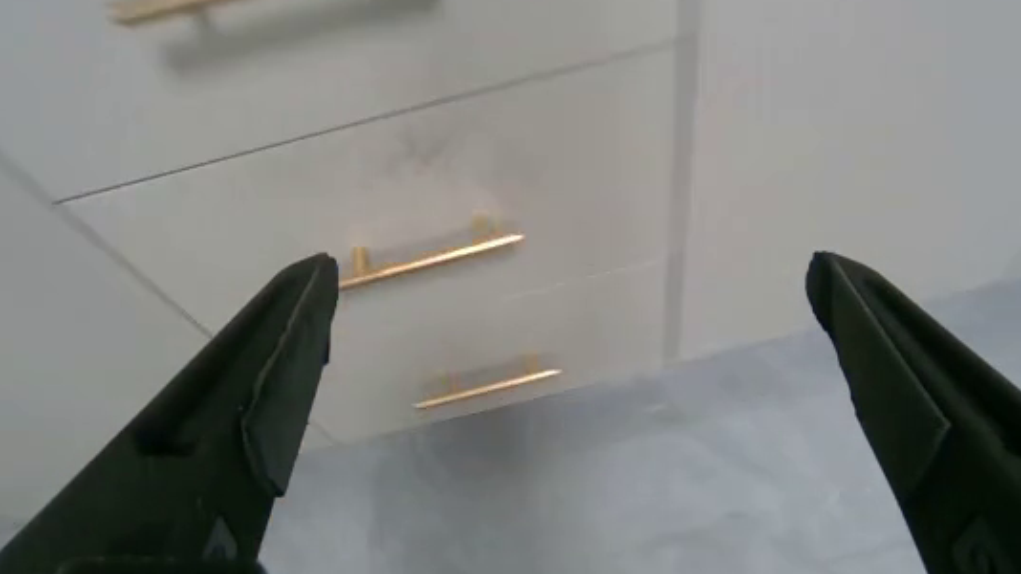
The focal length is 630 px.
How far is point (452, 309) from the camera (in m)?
0.578
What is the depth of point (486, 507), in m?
0.797
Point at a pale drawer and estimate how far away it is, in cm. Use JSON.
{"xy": [540, 154], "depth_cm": 45.3}
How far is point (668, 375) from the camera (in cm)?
85.3
